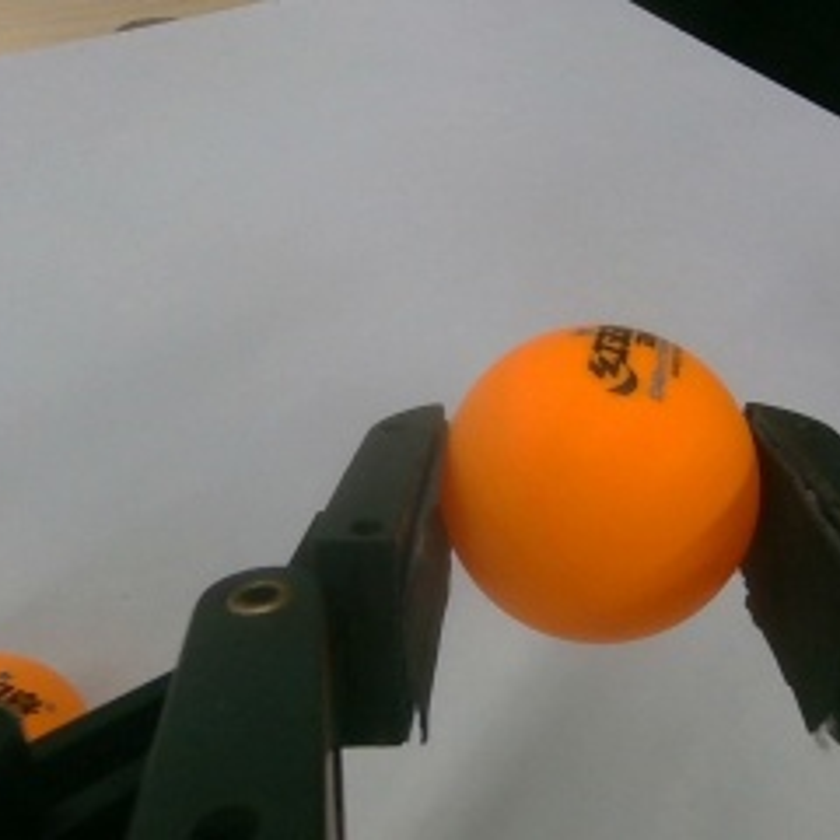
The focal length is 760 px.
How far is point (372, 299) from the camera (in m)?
0.256
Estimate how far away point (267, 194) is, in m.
0.277
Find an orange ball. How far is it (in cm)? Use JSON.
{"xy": [603, 470], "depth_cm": 7.0}
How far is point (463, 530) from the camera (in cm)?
8.0
